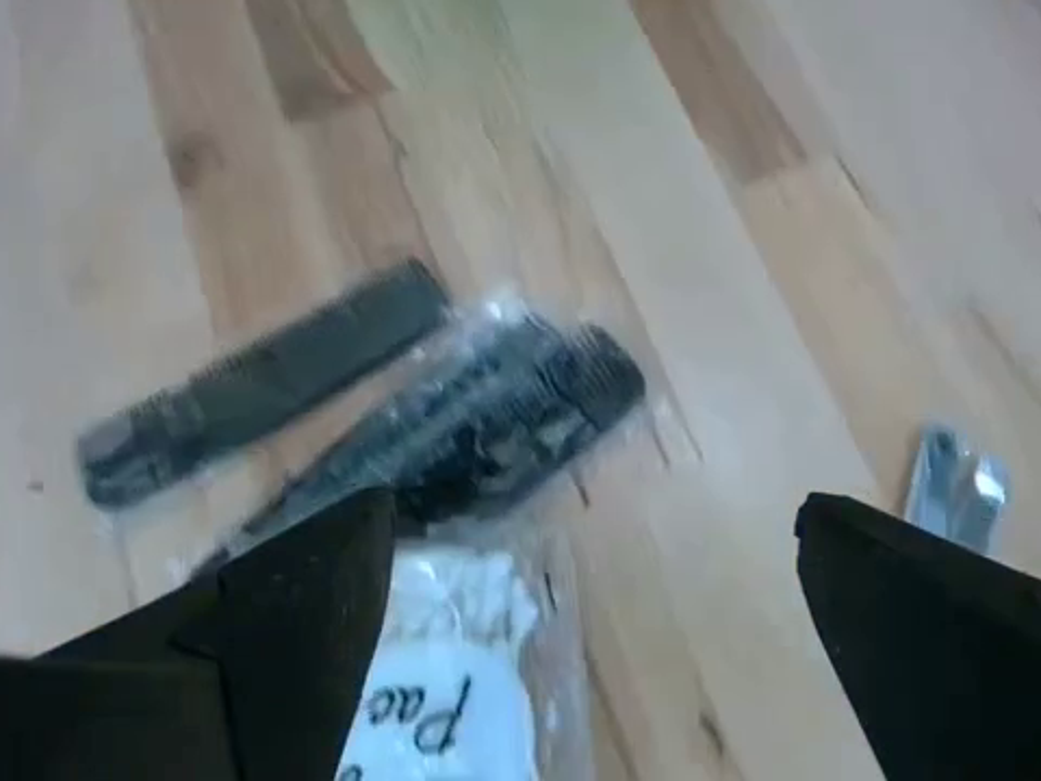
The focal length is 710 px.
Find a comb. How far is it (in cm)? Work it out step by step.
Location: (261, 387)
Opposite edges: (86, 481), (442, 291)
Size in the image = sqrt((442 - 86)^2 + (481 - 291)^2) = 404 px
Actual size ≈ 12.7 cm
Distance from the camera = focal length * actual size / size in the image = 710 * 12.7 / 404 = 22.3 cm
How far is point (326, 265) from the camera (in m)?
0.23
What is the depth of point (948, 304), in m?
0.22
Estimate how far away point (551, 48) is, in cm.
25.1
